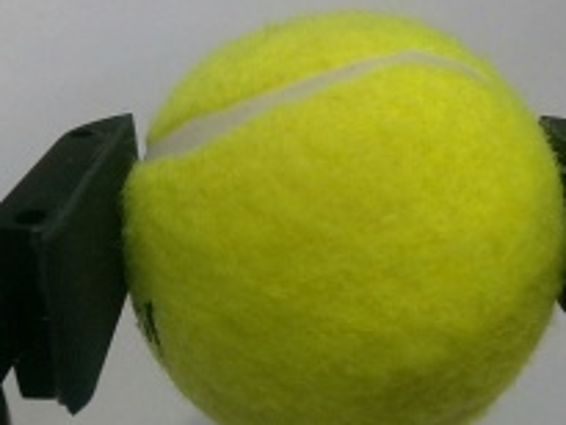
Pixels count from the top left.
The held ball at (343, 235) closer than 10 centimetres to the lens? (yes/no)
yes
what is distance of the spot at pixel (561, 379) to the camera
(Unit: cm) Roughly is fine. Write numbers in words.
twenty-one centimetres
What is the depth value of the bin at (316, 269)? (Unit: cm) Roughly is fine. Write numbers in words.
not in frame
